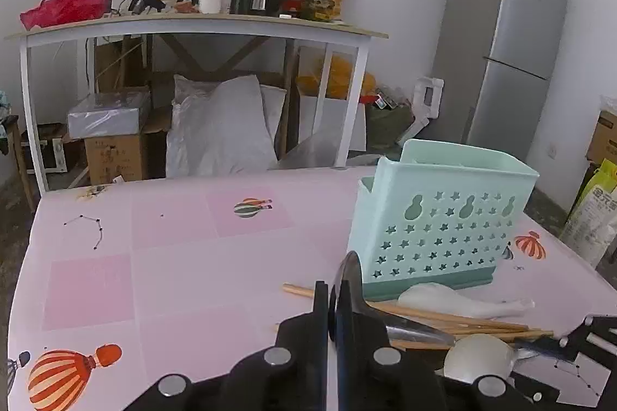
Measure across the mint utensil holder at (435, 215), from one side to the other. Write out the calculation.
Actual size: about 14.3 cm
Edges: (429, 281), (455, 144)
Apparent size = sqrt((455 - 429)^2 + (281 - 144)^2) = 139 px
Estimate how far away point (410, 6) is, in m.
1.943
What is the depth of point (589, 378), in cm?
23.5
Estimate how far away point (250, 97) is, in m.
1.387
